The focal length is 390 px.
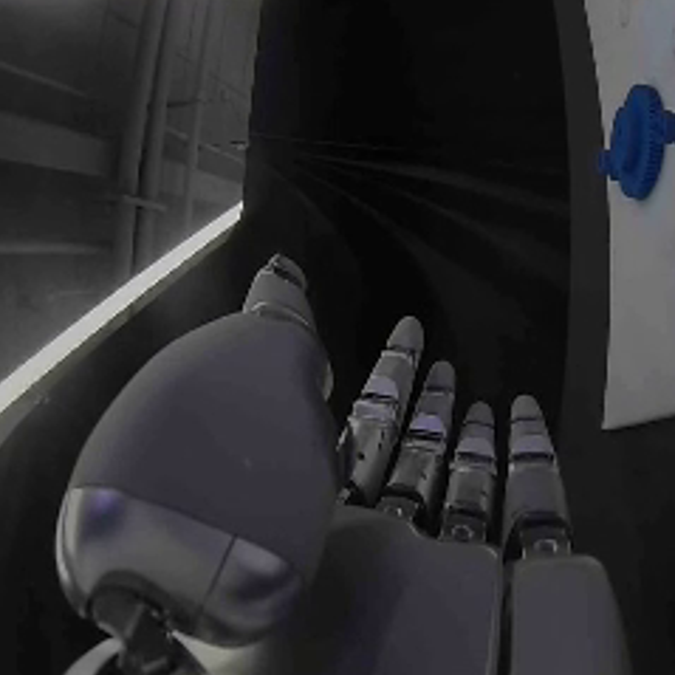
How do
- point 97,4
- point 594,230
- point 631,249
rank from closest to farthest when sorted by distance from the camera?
point 631,249, point 594,230, point 97,4

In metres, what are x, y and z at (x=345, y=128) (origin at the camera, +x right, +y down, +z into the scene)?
(0.037, -0.576, 1.237)

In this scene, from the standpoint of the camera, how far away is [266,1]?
1387 mm

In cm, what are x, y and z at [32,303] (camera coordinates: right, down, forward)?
(-181.8, -11.6, 182.6)

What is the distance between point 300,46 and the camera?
52.82 inches

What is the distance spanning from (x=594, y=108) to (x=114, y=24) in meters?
2.580

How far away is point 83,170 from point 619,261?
2.344 m

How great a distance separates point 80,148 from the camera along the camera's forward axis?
170.5cm

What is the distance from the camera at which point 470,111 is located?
102.0cm

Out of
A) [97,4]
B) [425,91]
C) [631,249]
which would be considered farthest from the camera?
[97,4]

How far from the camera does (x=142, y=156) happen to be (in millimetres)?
1922

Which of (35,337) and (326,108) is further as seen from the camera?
(35,337)

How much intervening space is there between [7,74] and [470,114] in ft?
7.280

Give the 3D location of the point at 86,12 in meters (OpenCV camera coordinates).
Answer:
(-1.463, -1.507, 1.584)

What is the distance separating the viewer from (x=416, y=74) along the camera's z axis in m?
1.101

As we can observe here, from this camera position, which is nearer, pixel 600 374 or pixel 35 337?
pixel 600 374

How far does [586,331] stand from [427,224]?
0.806 m

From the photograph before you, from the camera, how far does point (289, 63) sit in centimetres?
137.1

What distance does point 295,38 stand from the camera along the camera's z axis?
1356 mm

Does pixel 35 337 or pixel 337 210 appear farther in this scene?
pixel 35 337

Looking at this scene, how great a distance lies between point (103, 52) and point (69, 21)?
27.9 cm

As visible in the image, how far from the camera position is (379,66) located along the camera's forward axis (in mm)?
1168

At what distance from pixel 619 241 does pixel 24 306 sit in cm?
257.4
